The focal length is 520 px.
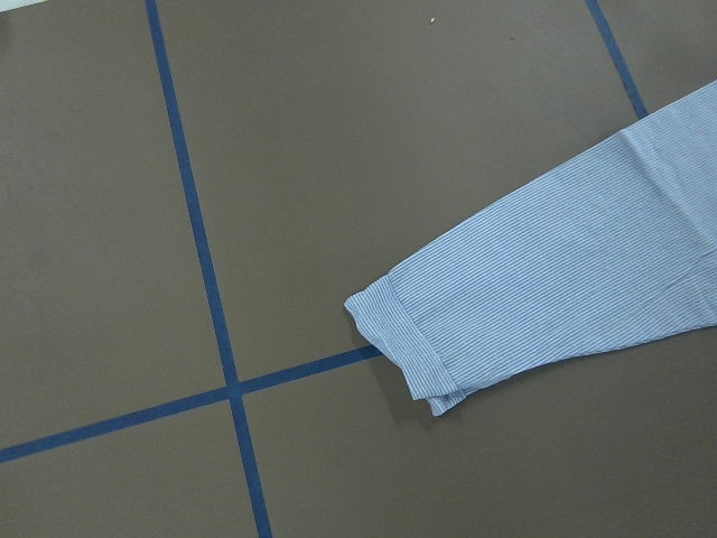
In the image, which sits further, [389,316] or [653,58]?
[653,58]

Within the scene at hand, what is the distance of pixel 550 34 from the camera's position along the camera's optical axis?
48.0 centimetres

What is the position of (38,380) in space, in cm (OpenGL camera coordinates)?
(-25.6, -8.7, -41.4)

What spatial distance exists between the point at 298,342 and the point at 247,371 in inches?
1.83

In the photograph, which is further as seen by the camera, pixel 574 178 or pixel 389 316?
pixel 574 178

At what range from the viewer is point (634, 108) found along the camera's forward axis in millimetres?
463

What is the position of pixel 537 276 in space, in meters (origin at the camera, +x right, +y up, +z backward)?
(0.146, -0.003, -0.428)

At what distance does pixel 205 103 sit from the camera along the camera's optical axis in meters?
0.467

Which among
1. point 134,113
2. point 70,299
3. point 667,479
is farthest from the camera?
point 134,113

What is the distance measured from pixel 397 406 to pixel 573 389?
5.48 inches

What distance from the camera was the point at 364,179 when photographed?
1.477 ft

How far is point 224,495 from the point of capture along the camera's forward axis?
394 millimetres

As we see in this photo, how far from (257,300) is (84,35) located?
30.5cm

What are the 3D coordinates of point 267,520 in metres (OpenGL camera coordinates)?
(-0.069, -0.186, -0.390)

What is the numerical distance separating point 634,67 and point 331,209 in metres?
0.305

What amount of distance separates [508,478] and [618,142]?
29.6cm

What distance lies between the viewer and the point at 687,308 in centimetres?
42.2

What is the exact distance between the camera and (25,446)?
402 mm

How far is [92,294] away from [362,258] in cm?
22.5

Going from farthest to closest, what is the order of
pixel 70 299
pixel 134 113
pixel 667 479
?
1. pixel 134 113
2. pixel 70 299
3. pixel 667 479

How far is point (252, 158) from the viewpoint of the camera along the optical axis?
1.494 feet

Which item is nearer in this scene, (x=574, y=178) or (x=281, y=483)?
(x=281, y=483)

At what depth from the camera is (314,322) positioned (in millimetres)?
423
